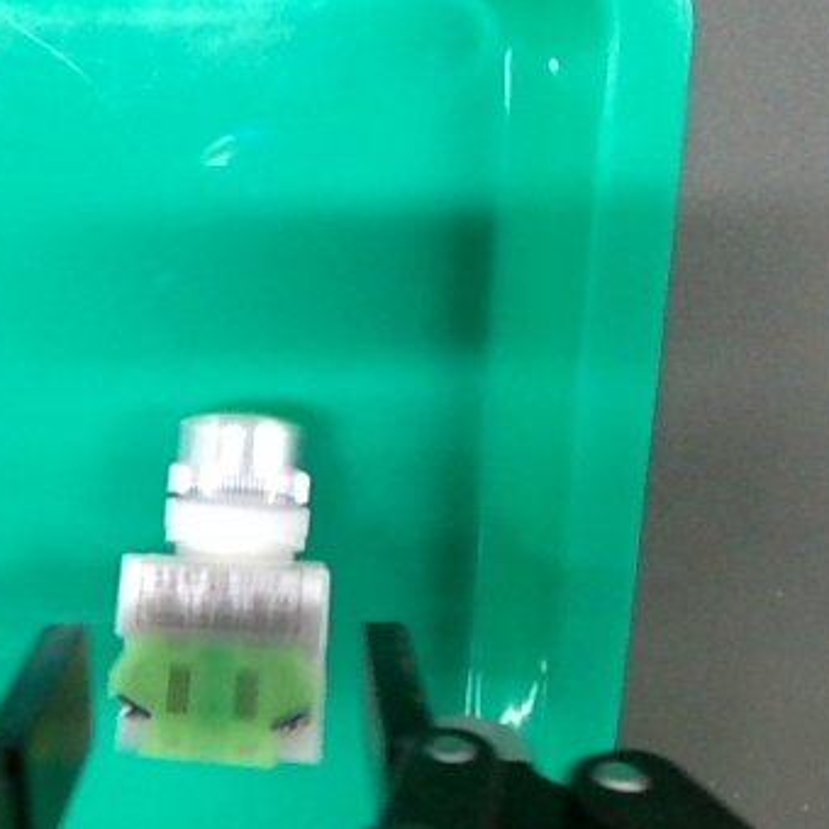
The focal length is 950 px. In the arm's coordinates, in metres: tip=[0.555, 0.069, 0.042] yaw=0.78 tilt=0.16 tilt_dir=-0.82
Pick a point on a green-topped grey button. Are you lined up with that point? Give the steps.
Green-topped grey button: pixel (220, 618)
Going straight down, the gripper lands at: (230, 673)
Error right in the picture ≈ -0.001 m
Error up in the picture ≈ 0.008 m
Picture right, in the arm's axes = (cos(yaw), sin(yaw)) = (cos(0.78), sin(0.78)) = (0.711, 0.703)
Picture up, in the arm's axes = (-sin(yaw), cos(yaw)) = (-0.703, 0.711)
Move = error right * picture right + error up * picture up = -0.001 * (0.711, 0.703) + 0.008 * (-0.703, 0.711) = (-0.006, 0.005) m
Goal = tip + move = (0.555, 0.069) + (-0.006, 0.005) = (0.549, 0.074) m
Distance to move = sqrt((-0.006)^2 + 0.005^2) = 0.008 m
Lined up (within 0.02 m)? 0.008 < 0.02, so yes
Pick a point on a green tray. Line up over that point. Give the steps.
Green tray: pixel (569, 84)
Going straight down, the gripper lands at: (230, 673)
Error right in the picture ≈ 0.062 m
Error up in the picture ≈ 0.105 m
Picture right, in the arm's axes = (cos(yaw), sin(yaw)) = (cos(0.78), sin(0.78)) = (0.711, 0.703)
Picture up, in the arm's axes = (-sin(yaw), cos(yaw)) = (-0.703, 0.711)
Move = error right * picture right + error up * picture up = 0.062 * (0.711, 0.703) + 0.105 * (-0.703, 0.711) = (-0.030, 0.118) m
Goal = tip + move = (0.555, 0.069) + (-0.030, 0.118) = (0.525, 0.187) m
Distance to move = sqrt((-0.030)^2 + 0.118^2) = 0.122 m
Lined up before moving (within 0.02 m)? 0.122 >= 0.02, so no
